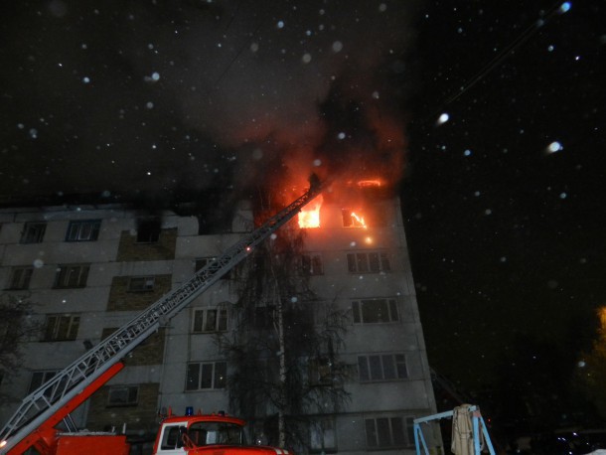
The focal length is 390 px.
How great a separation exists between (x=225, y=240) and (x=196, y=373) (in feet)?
21.5

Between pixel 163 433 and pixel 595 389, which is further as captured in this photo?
pixel 595 389

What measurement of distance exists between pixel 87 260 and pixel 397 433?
17086 mm

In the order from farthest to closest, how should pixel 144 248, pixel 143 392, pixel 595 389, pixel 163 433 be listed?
pixel 595 389, pixel 144 248, pixel 143 392, pixel 163 433

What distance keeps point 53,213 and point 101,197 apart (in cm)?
284

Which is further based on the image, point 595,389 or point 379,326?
point 595,389

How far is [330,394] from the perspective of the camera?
16.2 m

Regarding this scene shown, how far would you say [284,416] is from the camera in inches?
577

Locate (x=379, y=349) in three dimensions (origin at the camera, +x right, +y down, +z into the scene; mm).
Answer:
(3569, 5642, 18094)

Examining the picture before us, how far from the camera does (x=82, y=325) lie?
18531 mm

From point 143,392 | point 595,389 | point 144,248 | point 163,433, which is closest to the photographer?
point 163,433

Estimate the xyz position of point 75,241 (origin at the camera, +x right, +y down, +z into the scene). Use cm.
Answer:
(-1210, 76, 2072)

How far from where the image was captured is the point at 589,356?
3061 centimetres

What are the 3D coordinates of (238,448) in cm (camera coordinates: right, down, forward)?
(-111, 382, 674)

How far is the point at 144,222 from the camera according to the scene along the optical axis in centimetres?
2125

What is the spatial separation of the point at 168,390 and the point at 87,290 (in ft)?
21.6

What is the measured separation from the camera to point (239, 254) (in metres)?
14.0

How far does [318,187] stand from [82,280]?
12752 millimetres

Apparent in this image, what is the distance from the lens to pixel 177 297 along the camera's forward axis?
1221 centimetres

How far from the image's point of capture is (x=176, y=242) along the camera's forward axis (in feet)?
67.7

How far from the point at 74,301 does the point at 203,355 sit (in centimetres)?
710

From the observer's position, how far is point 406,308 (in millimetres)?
18875

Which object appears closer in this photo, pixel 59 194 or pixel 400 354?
pixel 400 354
